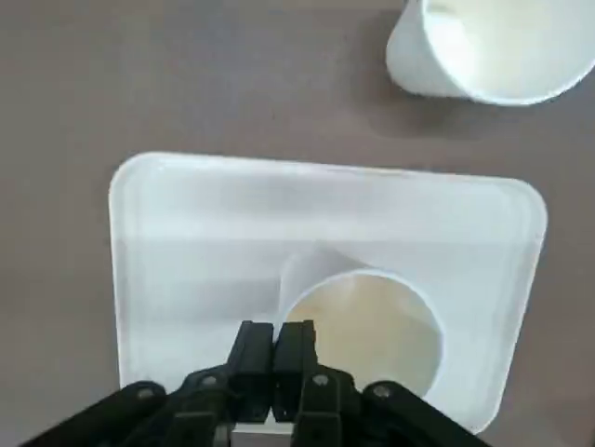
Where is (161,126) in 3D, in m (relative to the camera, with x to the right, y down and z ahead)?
(-0.094, -0.068, 0.241)

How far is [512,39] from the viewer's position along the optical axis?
0.188 meters

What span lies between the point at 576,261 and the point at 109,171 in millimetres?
351

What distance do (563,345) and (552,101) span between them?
0.194 meters

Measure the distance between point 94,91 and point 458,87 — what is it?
22.2 cm

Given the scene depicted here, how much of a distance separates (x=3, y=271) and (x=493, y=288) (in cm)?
36.7

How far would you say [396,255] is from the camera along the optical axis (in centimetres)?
26.4

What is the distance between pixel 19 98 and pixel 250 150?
15.4 cm

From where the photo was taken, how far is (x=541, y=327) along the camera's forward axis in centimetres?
28.6

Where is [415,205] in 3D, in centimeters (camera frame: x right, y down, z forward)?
(8.1, -1.6, 25.5)

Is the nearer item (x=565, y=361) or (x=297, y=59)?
(x=297, y=59)

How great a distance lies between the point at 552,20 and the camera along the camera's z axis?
16.1 centimetres

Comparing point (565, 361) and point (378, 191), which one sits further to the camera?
point (565, 361)

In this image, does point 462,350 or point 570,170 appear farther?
point 462,350

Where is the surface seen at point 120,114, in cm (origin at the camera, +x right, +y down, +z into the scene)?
(-12.0, -7.6, 23.8)

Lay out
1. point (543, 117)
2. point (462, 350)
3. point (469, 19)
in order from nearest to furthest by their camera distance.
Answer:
point (469, 19) < point (543, 117) < point (462, 350)

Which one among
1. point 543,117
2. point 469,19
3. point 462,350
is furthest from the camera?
point 462,350

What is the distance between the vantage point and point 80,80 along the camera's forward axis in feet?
0.763

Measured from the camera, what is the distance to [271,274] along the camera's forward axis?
265 mm

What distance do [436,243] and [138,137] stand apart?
0.222 m

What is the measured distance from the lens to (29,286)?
26.7 centimetres

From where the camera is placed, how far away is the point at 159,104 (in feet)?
0.780

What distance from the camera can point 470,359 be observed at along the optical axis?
0.940ft
